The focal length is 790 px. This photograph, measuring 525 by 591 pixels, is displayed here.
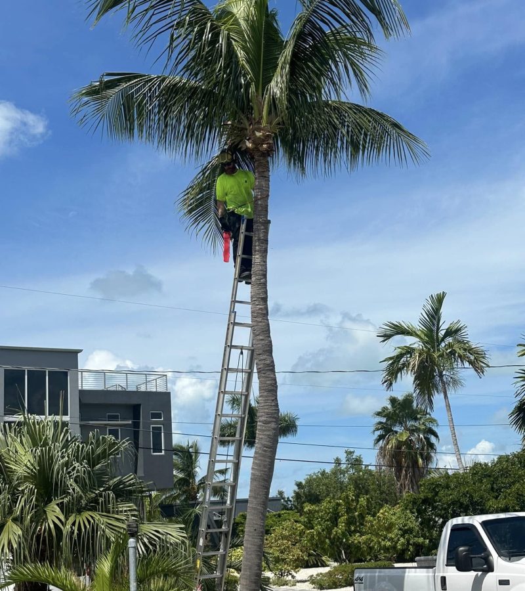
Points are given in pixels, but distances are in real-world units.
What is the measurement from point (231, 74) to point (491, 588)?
24.3 ft

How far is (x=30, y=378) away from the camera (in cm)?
3391

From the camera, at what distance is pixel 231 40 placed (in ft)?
36.3

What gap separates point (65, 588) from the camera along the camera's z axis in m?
8.49

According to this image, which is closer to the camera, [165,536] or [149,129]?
[165,536]

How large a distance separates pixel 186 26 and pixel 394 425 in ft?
119

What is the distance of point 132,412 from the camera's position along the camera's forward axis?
40.9 meters

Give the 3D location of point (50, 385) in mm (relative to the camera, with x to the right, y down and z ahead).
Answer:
(-9265, 3909, 34438)

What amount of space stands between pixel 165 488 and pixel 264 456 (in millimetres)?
33460

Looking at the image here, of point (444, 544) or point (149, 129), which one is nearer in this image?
point (444, 544)

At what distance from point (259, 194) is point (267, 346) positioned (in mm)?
2234

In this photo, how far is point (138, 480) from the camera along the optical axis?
11.3 m

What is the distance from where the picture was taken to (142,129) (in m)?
12.3

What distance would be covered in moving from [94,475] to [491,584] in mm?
5334

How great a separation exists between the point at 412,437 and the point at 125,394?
15.8 m

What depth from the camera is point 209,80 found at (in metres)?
11.2

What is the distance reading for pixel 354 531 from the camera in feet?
102

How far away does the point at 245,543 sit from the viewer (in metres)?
9.69

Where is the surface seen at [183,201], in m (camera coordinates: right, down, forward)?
(-1.42, -1.69, 14.20)

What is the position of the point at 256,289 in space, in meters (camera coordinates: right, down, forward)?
(-0.08, -0.08, 10.62)

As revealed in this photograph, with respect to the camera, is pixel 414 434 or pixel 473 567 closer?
pixel 473 567

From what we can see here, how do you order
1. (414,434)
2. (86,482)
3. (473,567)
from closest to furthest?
1. (473,567)
2. (86,482)
3. (414,434)

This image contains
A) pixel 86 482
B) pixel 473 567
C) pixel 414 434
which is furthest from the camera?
pixel 414 434
